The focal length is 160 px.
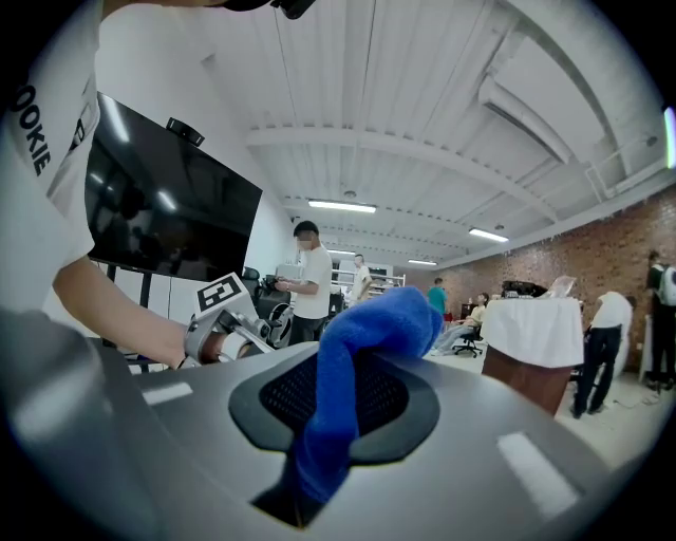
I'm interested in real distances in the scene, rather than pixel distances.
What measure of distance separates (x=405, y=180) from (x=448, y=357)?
10.742 ft

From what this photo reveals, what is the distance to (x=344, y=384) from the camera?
0.240ft

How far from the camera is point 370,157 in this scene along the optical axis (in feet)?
6.615

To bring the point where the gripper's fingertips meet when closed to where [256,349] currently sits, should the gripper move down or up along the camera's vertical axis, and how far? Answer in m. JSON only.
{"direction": "down", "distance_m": 0.023}

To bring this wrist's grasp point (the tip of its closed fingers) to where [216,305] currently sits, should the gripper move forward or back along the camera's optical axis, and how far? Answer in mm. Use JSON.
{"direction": "forward", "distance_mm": 33}

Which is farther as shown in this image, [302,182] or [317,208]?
[317,208]

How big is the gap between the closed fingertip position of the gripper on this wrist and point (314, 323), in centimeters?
130.6

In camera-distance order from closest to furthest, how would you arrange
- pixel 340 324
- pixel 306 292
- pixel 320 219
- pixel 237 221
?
pixel 340 324 < pixel 237 221 < pixel 306 292 < pixel 320 219

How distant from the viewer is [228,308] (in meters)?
0.148

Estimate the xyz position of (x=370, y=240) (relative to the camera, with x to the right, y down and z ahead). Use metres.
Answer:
(0.923, -0.757, 4.702)

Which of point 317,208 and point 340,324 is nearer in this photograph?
point 340,324

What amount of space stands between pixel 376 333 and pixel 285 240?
4026 mm

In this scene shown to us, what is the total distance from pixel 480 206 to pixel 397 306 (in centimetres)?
382.9

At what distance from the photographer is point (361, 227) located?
14.269 ft

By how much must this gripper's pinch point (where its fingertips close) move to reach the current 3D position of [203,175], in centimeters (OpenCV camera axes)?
(-77.3, -56.7, 56.8)

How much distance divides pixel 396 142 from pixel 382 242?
3.266m

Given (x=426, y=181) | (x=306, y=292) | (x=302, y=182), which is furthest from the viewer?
(x=302, y=182)

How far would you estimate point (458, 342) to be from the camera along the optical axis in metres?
2.826

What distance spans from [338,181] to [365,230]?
6.937 feet

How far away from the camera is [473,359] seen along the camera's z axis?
213.9 cm

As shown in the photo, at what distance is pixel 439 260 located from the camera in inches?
193.79

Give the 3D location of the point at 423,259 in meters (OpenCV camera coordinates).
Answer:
(2.750, -0.203, 4.896)

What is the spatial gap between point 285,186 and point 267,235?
104.5cm

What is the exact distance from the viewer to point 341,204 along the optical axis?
2551 millimetres

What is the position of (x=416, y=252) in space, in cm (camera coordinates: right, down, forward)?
(243.1, -42.7, 472.3)

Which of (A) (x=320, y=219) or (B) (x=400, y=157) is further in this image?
(A) (x=320, y=219)

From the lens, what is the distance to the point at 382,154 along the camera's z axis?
1.926 metres
